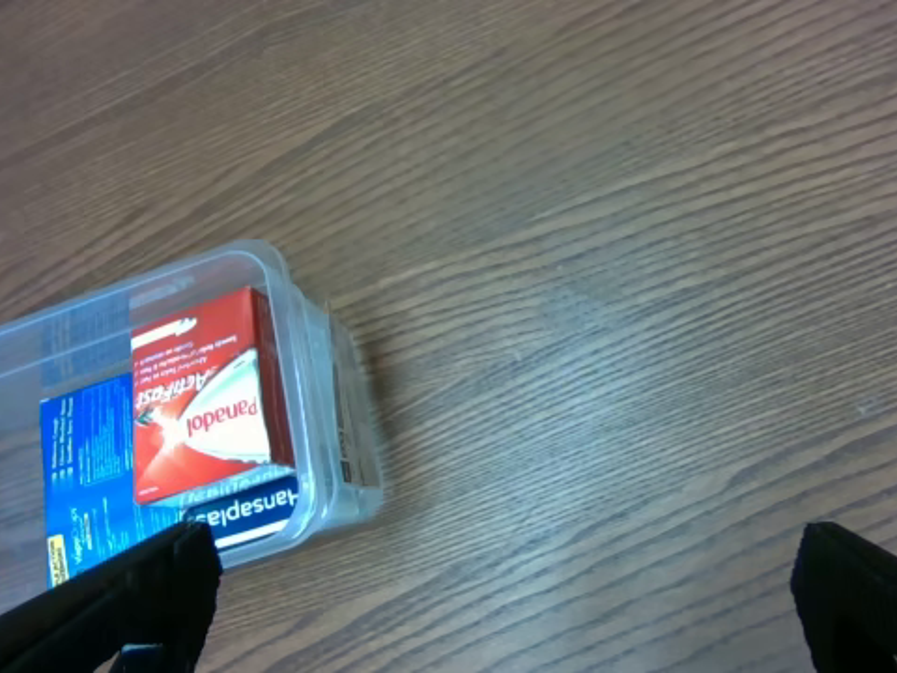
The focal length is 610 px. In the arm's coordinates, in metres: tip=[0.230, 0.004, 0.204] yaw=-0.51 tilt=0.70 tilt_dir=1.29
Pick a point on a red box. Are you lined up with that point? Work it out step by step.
Red box: pixel (210, 414)
Where the gripper would land if lowered vertically: (579, 511)
Gap right in the image ≈ -0.161 m
Gap up in the image ≈ 0.042 m
Image right, in the arm's axes = (cos(yaw), sin(yaw)) = (cos(-0.51), sin(-0.51)) = (0.873, -0.488)
Image up, in the arm's axes = (-sin(yaw), cos(yaw)) = (0.488, 0.873)
Move = gap right * image right + gap up * image up = -0.161 * (0.873, -0.488) + 0.042 * (0.488, 0.873) = (-0.120, 0.115) m
New position = tip + move = (0.230, 0.004) + (-0.120, 0.115) = (0.110, 0.119) m
Length of the move = sqrt((-0.120)^2 + 0.115^2) = 0.166 m
Lined up (within 0.02 m)? 0.166 >= 0.02, so no
